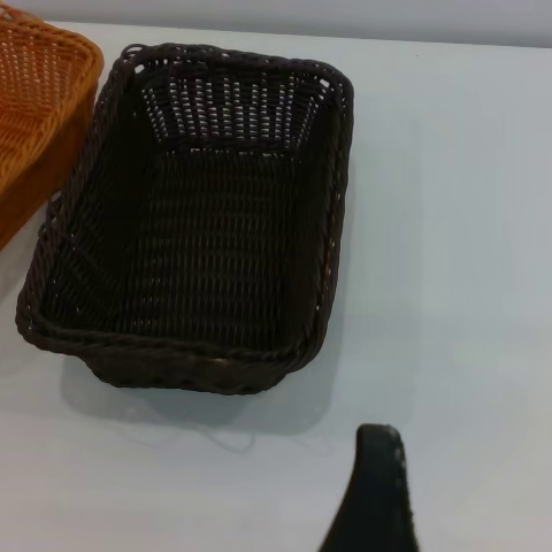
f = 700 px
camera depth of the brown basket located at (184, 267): 56 centimetres
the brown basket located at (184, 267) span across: 20 centimetres
